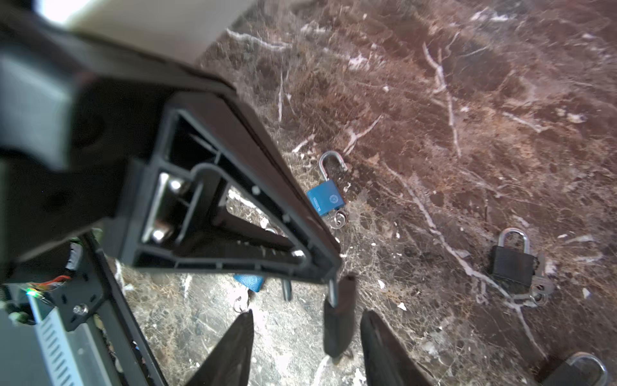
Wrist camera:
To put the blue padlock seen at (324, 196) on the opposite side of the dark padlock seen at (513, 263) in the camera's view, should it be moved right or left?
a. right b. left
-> a.
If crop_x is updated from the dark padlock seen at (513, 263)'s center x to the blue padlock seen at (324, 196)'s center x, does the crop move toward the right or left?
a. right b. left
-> b.
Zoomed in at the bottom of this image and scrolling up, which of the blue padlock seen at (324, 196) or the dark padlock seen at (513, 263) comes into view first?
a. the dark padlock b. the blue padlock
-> a.
